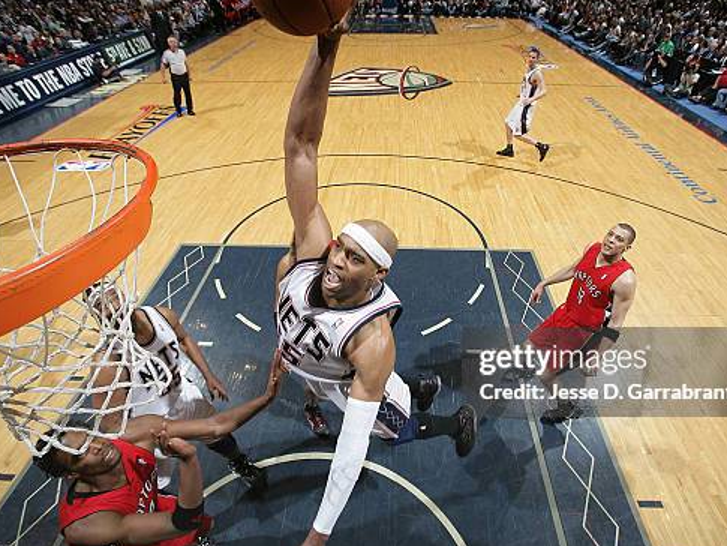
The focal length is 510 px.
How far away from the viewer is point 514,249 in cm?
612

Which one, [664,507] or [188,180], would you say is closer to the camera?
[664,507]

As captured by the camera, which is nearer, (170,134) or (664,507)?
(664,507)

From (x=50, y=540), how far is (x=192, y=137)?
7.97 m

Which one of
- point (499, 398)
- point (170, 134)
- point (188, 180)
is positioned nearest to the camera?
point (499, 398)

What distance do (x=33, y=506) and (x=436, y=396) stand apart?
116 inches

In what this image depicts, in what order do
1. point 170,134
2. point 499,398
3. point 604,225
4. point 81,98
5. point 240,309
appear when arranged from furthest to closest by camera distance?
1. point 81,98
2. point 170,134
3. point 604,225
4. point 240,309
5. point 499,398

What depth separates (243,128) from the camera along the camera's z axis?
10.3 metres

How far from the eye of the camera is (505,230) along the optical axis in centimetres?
657

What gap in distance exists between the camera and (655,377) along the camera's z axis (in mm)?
4410

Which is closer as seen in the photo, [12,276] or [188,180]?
[12,276]

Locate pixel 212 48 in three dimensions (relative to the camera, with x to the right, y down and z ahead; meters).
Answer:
(-5.31, -7.89, 17.91)

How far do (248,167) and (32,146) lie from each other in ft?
19.4

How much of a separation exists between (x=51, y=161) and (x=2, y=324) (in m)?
8.64

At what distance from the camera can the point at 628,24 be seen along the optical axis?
1712 centimetres

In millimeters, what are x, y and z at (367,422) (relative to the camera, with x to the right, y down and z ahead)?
(22, 660, 2239)

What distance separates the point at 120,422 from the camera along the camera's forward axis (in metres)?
2.77

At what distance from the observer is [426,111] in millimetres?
11244

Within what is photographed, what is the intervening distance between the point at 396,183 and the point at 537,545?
18.7ft

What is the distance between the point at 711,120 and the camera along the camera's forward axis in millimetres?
10745

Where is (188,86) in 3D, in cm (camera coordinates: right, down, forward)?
(-357, -381, 1042)

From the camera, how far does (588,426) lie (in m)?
3.94

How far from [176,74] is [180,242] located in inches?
211
